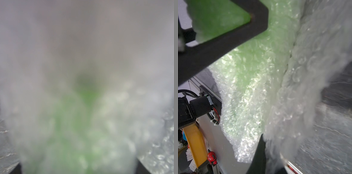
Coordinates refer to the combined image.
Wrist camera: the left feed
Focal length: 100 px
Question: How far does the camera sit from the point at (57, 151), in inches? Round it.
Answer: 4 in

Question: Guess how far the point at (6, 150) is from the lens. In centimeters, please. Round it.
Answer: 12 cm

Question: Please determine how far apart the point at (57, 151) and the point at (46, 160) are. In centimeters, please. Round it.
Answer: 4 cm

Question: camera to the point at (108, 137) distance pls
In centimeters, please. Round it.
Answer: 15 cm

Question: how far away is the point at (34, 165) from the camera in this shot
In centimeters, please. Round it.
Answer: 6 cm

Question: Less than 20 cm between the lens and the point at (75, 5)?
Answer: yes

